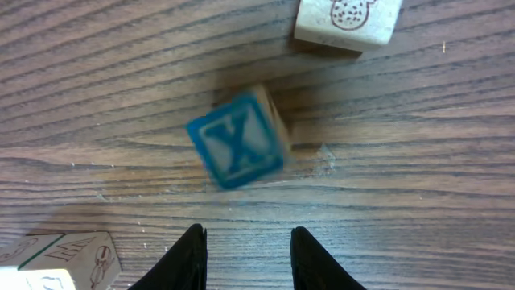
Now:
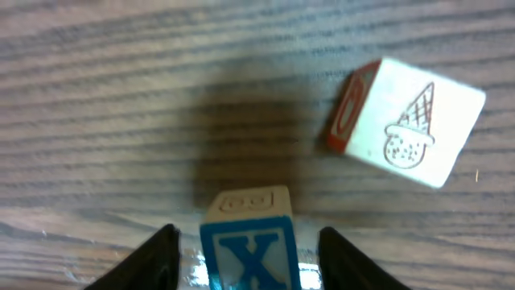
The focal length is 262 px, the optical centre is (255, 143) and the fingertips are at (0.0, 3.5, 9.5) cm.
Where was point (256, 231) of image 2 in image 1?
[231, 114]
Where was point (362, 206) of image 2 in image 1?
[339, 96]
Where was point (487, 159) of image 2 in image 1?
[452, 29]
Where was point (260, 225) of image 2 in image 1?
[232, 107]
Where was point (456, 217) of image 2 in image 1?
[428, 91]
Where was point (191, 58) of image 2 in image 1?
out of view
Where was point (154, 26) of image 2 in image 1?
out of view
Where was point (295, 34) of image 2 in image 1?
out of view
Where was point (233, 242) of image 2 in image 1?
[218, 129]
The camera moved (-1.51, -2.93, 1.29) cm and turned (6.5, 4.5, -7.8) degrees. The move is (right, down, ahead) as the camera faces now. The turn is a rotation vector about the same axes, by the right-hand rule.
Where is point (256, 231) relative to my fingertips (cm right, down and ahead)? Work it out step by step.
Same point in image 1: (231, 114)
Lens distortion: small
Corrected for the turn = (231, 114) rotated by (-6.5, -4.5, 7.8) degrees = (213, 139)
Shift in y = 139 - 231 = -92 px
Pixels from centre = 139 - 143 = -4 px
Depth = (focal length · move down - pixels from centre · move ahead) / shift = (262 · (-2.93) - (-4) · 1.29) / (-92) = (-767.66 - (-5.16)) / (-92) = -762.5 / (-92) = 8.3 cm
Right of the camera = (x - centre x) · depth / focal length = (256 - 255) · 8.3 / 262 = 0.0 cm
Down from the camera = (y - centre y) · depth / focal length = (231 - 143) · 8.3 / 262 = 2.8 cm
Offset = (right, down, depth) - fingertips = (0.0, 2.8, 8.3) - (0.0, 3.5, 9.5) = (0.0, -0.7, -1.2) cm
Would the fingertips close on that exact spot? maybe
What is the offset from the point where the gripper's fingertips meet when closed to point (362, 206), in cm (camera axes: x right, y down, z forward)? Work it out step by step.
Same point in image 1: (339, 96)
Lens distortion: small
Corrected for the turn = (339, 96) rotated by (-6.5, -4.5, 7.8) degrees = (319, 137)
Shift in y = 137 - 206 = -69 px
Pixels from centre = 137 - 143 = -6 px
Depth = (focal length · move down - pixels from centre · move ahead) / shift = (262 · (-2.93) - (-6) · 1.29) / (-69) = (-767.66 - (-7.74)) / (-69) = -759.92 / (-69) = 11.0 cm
Right of the camera = (x - centre x) · depth / focal length = (362 - 255) · 11.0 / 262 = 4.5 cm
Down from the camera = (y - centre y) · depth / focal length = (206 - 143) · 11.0 / 262 = 2.6 cm
Offset = (right, down, depth) - fingertips = (4.5, 2.6, 11.0) - (0.0, 3.5, 9.5) = (4.5, -0.9, 1.5) cm
Would the fingertips close on that exact spot? no
